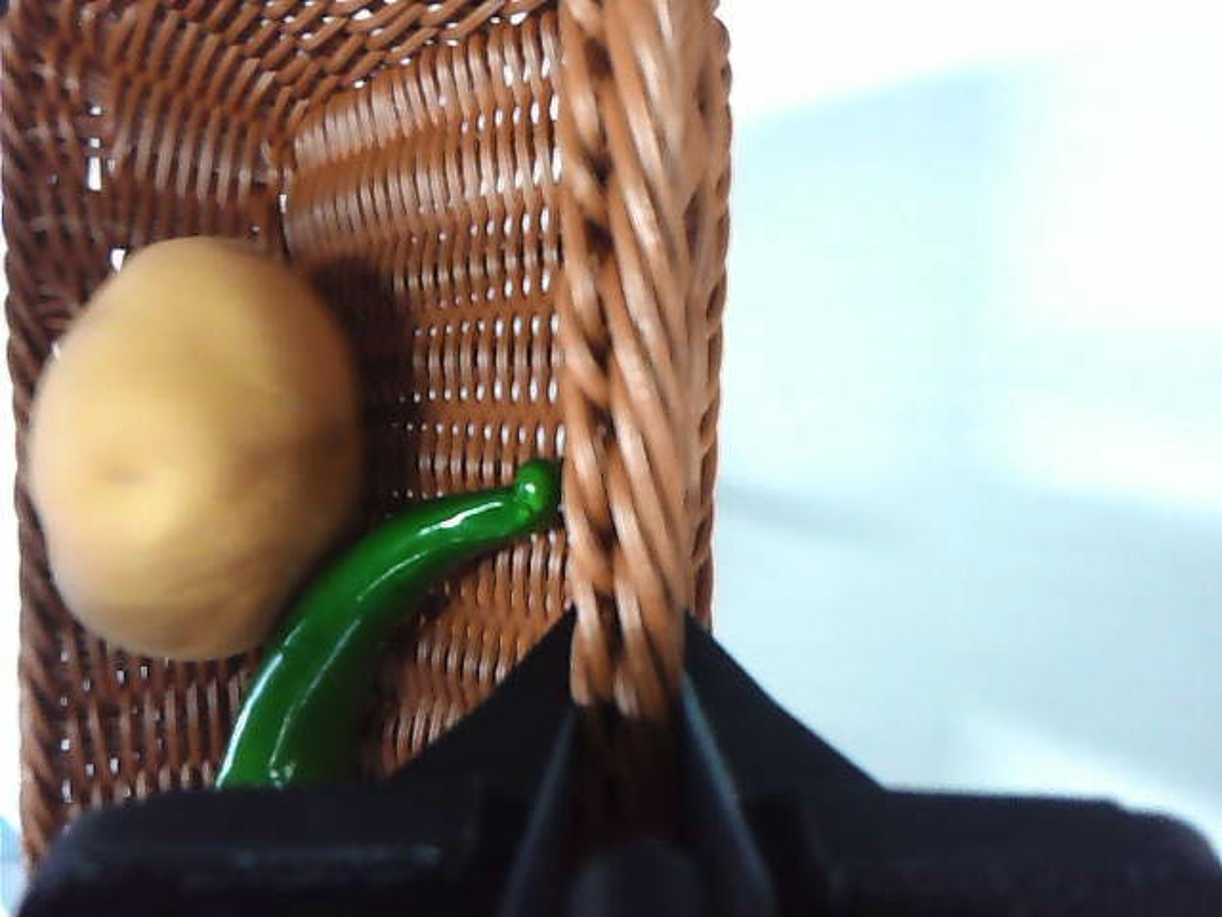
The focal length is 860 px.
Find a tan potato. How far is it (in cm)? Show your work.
Location: (197, 430)
Edge pixels: (73, 612), (309, 287)
Size in pixels = sqrt((309 - 73)^2 + (612 - 287)^2) = 402 px
Actual size: about 8.2 cm
Depth = focal length * actual size / size in pixels = 860 * 8.2 / 402 = 17.5 cm
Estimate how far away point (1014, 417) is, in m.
0.262
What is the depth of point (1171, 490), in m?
0.236
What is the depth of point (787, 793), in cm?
7.8
